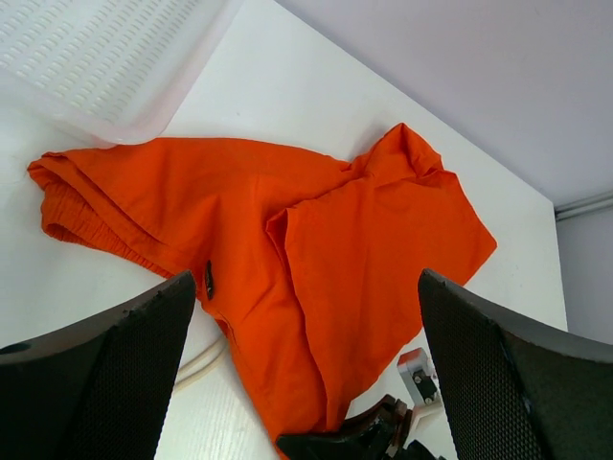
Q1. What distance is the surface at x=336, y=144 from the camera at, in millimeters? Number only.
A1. 532

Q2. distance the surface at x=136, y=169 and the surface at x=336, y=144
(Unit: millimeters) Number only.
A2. 282

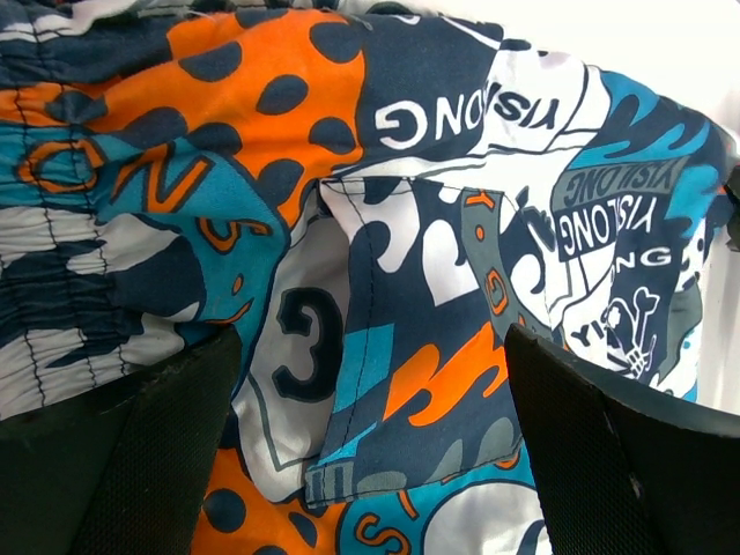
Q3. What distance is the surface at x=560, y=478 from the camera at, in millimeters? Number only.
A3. 104

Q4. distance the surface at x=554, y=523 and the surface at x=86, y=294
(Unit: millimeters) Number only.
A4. 123

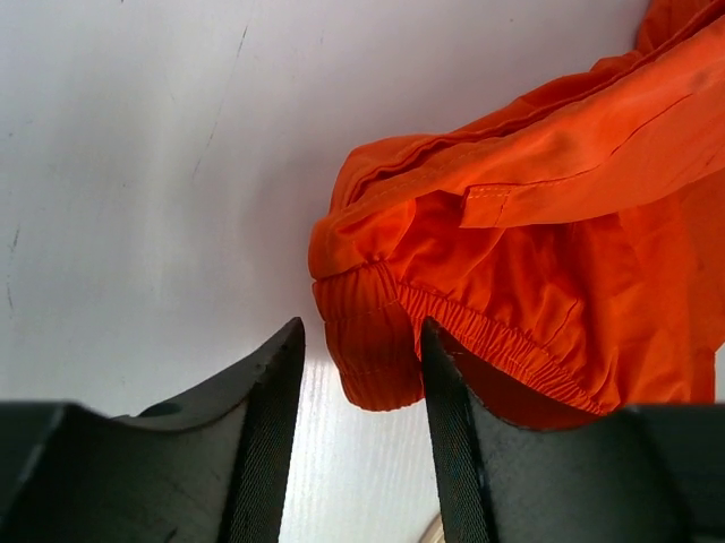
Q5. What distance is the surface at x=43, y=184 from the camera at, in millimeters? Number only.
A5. 152

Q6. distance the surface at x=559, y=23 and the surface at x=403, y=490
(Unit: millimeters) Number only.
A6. 296

